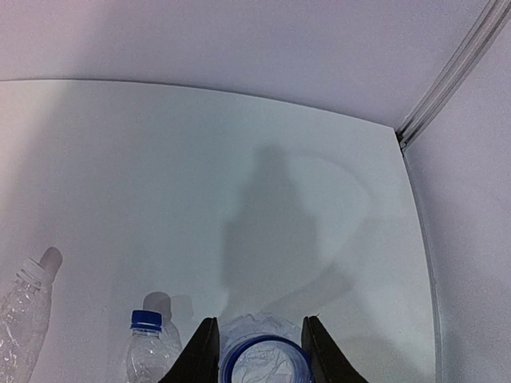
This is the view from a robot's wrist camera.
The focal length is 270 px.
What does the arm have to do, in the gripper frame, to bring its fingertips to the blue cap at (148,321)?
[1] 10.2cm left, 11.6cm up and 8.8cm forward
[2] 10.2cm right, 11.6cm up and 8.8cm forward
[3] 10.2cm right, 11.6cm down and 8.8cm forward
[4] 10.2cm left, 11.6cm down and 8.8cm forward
[4]
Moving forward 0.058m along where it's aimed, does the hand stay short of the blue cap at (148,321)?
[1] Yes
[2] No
[1]
